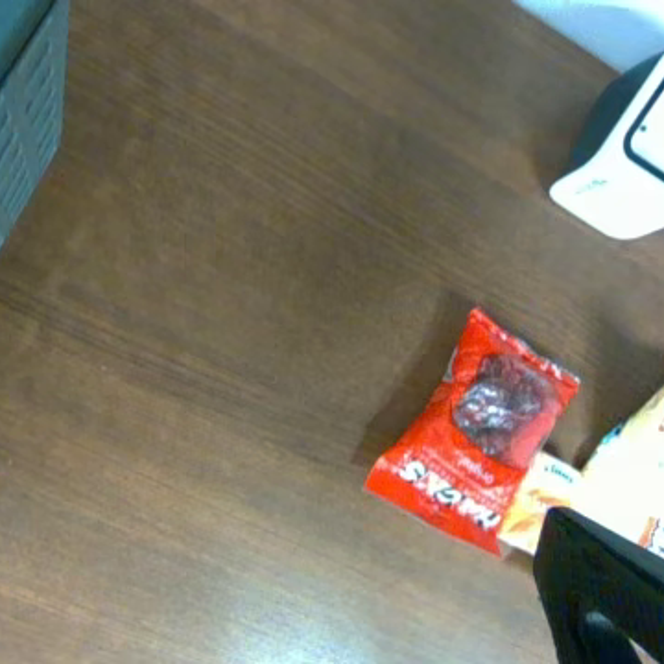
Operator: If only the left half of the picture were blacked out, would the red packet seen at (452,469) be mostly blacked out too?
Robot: no
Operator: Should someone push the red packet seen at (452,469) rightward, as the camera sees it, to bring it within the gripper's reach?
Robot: no
